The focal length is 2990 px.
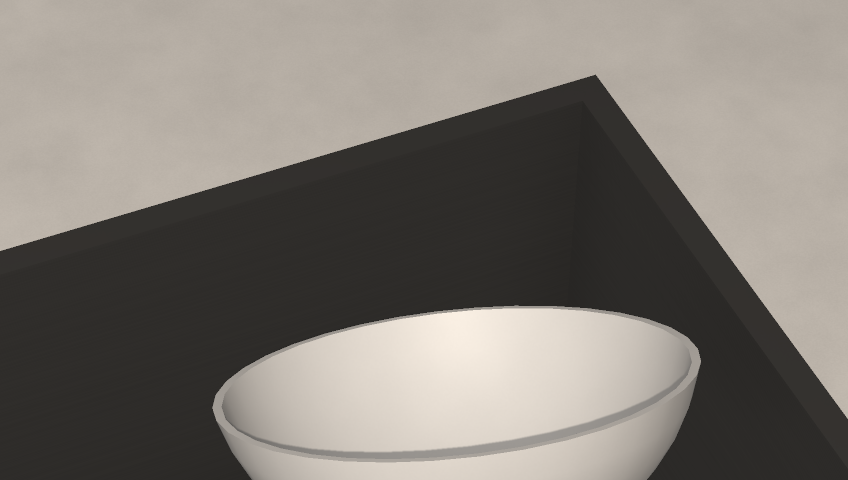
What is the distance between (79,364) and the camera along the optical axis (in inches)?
41.70

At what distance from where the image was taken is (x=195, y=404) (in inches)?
43.33

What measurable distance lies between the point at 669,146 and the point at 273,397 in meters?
0.350

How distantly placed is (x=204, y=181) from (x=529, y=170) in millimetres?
239

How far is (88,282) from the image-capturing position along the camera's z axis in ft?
3.390

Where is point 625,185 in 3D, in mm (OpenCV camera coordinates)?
(72, -19, 1064)

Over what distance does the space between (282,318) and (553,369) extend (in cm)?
11.1

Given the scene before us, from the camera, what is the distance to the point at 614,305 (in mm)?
1108

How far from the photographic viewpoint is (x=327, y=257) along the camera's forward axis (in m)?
1.077

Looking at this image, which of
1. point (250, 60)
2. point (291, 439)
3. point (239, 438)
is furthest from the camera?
point (250, 60)

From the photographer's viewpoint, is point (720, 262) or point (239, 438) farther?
point (720, 262)

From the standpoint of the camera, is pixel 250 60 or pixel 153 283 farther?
pixel 250 60

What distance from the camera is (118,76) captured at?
1.337 m

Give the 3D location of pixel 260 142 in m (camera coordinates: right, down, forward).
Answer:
(-0.072, -0.043, 1.308)

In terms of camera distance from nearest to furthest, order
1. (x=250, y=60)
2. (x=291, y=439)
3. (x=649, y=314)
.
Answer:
1. (x=291, y=439)
2. (x=649, y=314)
3. (x=250, y=60)

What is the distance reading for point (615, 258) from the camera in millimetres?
1094

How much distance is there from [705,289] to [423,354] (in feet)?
0.334

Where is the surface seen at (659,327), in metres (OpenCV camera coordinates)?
(0.079, 0.029, 1.005)

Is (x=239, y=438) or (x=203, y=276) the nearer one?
(x=239, y=438)

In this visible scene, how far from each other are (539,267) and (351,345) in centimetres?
11.9

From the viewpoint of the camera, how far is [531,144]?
1.083 metres

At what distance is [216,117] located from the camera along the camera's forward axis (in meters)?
1.319

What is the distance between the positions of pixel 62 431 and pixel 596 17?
1.308 ft
